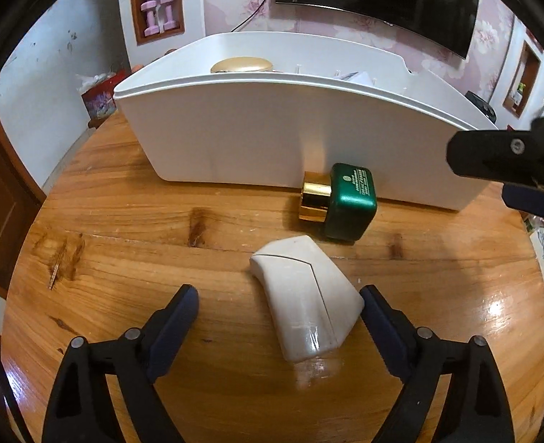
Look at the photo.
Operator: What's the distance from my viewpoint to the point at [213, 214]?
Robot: 14.5 centimeters
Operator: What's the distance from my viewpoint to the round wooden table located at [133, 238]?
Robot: 13.2 centimeters
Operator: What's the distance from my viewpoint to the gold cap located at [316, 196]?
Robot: 11.7 centimeters
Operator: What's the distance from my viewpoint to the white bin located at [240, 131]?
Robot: 11.5 centimeters
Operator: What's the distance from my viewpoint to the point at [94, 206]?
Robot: 14.8 centimeters
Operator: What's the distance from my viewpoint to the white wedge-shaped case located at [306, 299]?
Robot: 9.0 centimeters
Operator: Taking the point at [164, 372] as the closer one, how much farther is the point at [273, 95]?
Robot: 3.2 centimeters
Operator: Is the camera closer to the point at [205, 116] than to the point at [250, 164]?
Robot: yes
